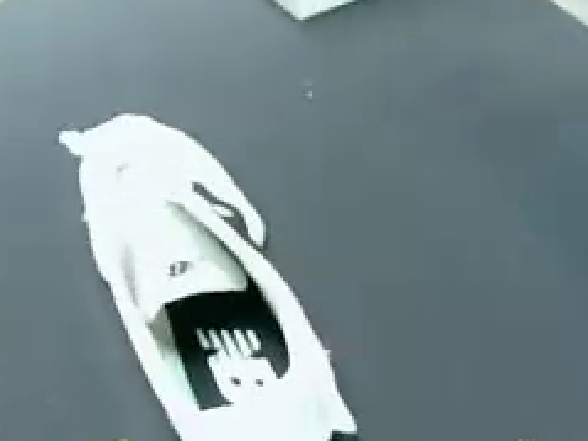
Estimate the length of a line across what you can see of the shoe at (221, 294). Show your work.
True size ≈ 8.0 cm
Opposite edges: (131, 339), (274, 268)
Size in pixels = √((274 - 131)² + (339 - 268)²) = 160 px
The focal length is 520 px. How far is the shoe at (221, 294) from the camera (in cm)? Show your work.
Depth = focal length × true size / size in pixels = 520 × 8.0 / 160 = 26.0 cm
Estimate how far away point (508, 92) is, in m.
0.442
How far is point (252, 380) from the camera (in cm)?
26.9
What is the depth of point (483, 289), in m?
0.339
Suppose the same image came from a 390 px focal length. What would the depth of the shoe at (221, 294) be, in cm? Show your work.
Depth = focal length × true size / size in pixels = 390 × 8.0 / 160 = 19.5 cm
